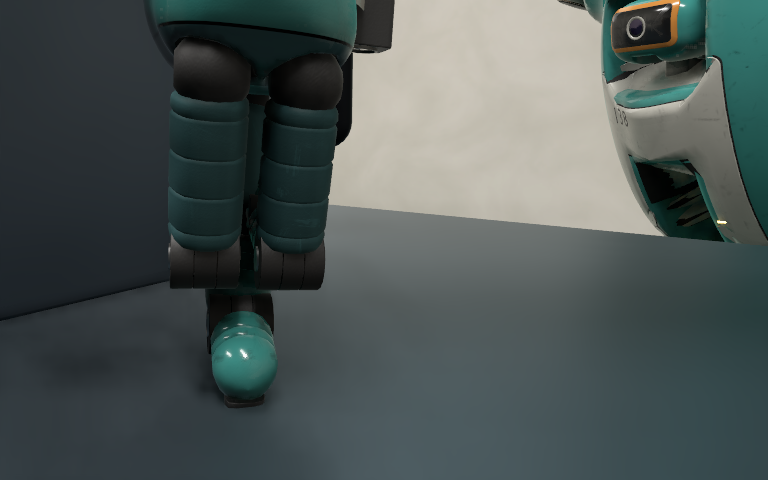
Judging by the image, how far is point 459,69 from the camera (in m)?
2.713

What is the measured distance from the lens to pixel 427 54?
2.781m

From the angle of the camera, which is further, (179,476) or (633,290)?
(633,290)

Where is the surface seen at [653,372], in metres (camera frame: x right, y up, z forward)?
(0.087, -0.043, 0.201)

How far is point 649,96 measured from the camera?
0.688 metres

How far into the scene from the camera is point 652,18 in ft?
2.102

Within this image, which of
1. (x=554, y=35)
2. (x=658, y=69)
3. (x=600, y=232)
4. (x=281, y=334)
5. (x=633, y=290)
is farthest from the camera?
(x=554, y=35)

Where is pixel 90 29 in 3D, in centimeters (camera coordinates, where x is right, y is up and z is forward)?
(-12.1, 8.7, 25.6)

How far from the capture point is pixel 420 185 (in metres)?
2.888

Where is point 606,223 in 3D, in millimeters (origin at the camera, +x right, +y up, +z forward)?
(891, 66, 2484)

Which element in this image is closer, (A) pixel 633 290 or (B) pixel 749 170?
(A) pixel 633 290

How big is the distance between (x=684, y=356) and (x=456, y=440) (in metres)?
0.108

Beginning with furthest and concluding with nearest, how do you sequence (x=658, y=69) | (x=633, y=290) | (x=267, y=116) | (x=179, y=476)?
(x=658, y=69) > (x=633, y=290) > (x=267, y=116) > (x=179, y=476)

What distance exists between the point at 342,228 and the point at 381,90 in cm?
253.8

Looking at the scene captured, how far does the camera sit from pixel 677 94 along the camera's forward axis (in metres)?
0.655

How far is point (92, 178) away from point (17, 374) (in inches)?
4.00

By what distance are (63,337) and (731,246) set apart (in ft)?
1.395

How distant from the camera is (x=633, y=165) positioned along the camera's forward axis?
0.777m

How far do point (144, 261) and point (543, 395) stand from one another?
19.6 centimetres

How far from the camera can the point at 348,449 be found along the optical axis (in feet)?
0.486

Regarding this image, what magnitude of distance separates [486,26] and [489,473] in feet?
8.841

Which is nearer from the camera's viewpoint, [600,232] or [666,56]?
[600,232]

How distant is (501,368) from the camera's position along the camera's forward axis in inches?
7.95
